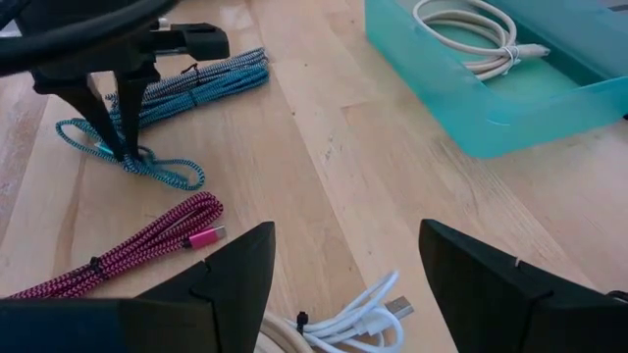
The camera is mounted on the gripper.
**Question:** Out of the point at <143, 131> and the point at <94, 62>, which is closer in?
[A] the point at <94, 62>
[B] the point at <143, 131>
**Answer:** [A] the point at <94, 62>

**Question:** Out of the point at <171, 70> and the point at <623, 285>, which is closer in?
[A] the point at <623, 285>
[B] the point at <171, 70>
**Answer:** [A] the point at <623, 285>

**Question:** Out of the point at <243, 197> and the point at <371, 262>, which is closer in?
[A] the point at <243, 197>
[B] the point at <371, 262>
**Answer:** [B] the point at <371, 262>

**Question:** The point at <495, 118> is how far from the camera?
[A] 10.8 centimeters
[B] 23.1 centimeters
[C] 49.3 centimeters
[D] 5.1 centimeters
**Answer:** [B] 23.1 centimeters

